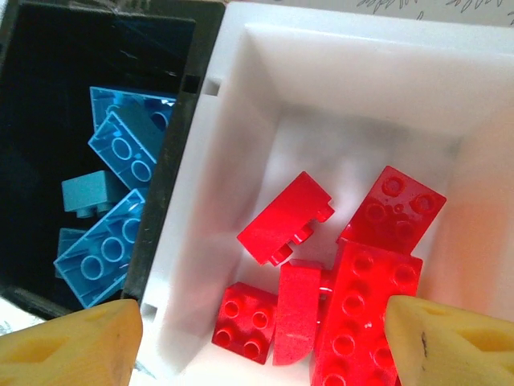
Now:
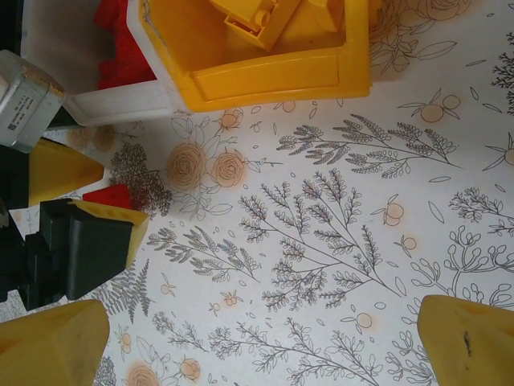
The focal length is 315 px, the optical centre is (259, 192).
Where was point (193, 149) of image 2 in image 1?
out of view
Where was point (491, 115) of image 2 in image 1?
out of view
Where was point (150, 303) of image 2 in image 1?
out of view
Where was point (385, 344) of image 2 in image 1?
out of view
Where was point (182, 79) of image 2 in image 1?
out of view
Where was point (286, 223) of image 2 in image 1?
out of view
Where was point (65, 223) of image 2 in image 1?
out of view
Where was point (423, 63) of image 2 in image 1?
out of view
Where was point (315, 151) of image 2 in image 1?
out of view
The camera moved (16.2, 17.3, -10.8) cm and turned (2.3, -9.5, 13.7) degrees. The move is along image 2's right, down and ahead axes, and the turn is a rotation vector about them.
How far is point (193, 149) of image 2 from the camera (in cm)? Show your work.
In image 1: out of view, so can't triangulate
Estimated depth ≈ 25.5 cm
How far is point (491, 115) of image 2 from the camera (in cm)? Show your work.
In image 1: out of view, so can't triangulate
Estimated depth ≈ 16.7 cm
